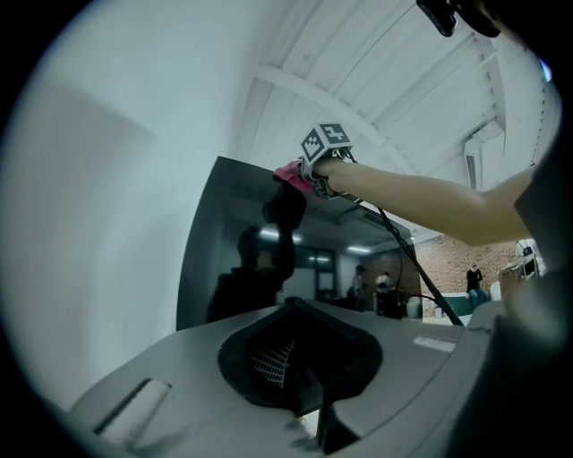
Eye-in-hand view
**Question:** Give me the range from the camera to the spot at pixel 213,216. Roughly is fine.
**Answer:** roughly 253 mm

**Question:** What's the depth of the spot at pixel 251,132 in this frame? Roughly is fine.
**Answer:** roughly 1306 mm

**Question:** Distance of the spot at pixel 251,132 relative to the spot at pixel 299,163? Roughly is fine.
**Answer:** roughly 1410 mm

**Question:** Under 3600 mm from the camera, the spot at pixel 378,163? (yes/no)
**Answer:** yes

**Question:** how much further is the spot at pixel 249,154 than the spot at pixel 240,210 from the cam
Roughly is fine.
**Answer:** roughly 1300 mm

